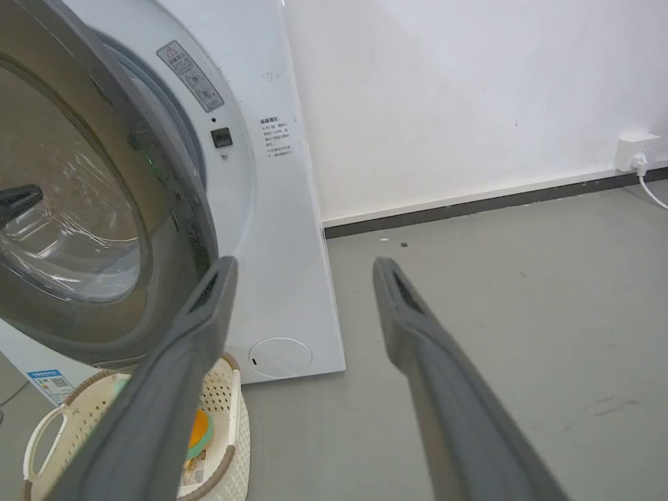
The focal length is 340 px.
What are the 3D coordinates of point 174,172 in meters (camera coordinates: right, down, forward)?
(-0.117, -0.057, 0.240)

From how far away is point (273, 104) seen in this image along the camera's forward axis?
0.376 m

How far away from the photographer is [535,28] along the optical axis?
0.827 metres

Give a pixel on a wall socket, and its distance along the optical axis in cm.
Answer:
[632,149], 98.7 cm

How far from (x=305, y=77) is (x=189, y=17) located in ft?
1.744

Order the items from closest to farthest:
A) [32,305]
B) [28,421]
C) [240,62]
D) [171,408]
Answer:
[171,408], [240,62], [32,305], [28,421]

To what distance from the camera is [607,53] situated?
876 mm

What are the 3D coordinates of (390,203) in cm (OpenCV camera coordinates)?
(16.4, -13.8, 102.8)

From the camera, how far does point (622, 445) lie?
510mm

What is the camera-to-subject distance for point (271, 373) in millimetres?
624

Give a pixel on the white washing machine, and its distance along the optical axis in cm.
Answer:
(272,243), 47.4 cm

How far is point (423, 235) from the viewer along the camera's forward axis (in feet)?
3.376

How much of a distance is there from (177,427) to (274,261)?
0.433 m

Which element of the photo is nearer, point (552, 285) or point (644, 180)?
point (552, 285)

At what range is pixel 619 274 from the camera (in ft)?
2.592

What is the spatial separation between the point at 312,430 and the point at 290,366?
4.41 inches

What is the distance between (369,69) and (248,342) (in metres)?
0.687

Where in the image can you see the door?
[62, 175]

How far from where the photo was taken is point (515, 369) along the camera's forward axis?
0.639 m

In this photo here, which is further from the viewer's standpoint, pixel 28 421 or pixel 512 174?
pixel 512 174
